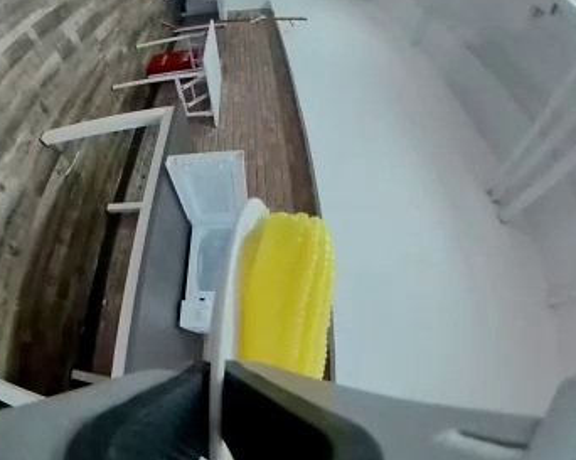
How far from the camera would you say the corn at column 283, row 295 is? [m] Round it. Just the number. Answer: 0.13
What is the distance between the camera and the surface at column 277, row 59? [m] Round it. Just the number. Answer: 2.56
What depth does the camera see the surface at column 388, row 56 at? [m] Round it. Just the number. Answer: 2.55
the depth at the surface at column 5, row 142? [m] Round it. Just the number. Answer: 0.62
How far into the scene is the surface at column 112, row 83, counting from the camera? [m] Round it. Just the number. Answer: 1.47
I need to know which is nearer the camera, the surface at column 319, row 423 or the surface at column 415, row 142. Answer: surface at column 319, row 423
